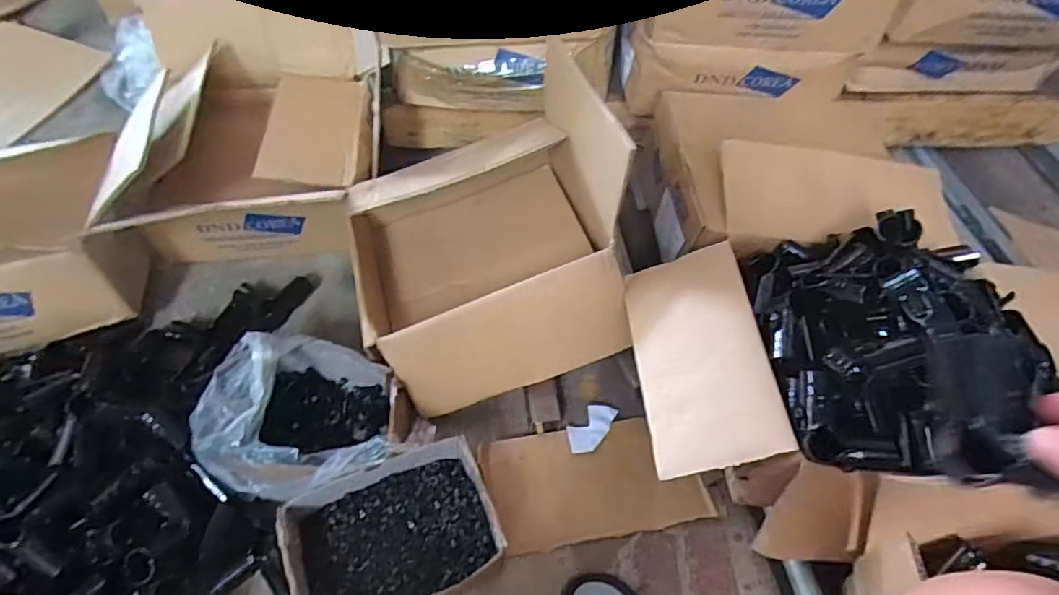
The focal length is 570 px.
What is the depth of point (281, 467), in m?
0.614
